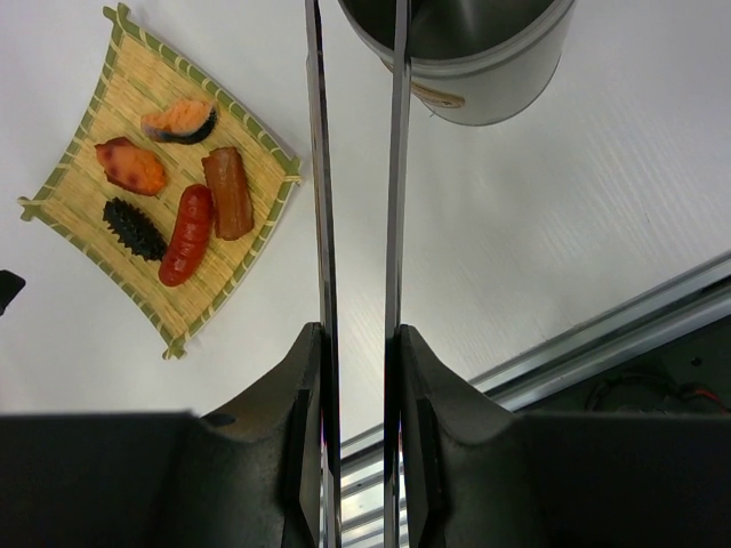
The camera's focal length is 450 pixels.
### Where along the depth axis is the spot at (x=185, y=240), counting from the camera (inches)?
14.7 inches

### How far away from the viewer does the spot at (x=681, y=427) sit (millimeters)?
34 millimeters

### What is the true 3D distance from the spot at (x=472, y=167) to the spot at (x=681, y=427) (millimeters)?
308 millimeters

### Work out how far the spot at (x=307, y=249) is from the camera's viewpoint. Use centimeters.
37.2 centimeters

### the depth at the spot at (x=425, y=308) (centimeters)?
35.2 centimeters

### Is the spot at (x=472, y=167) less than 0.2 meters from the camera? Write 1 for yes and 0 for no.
0

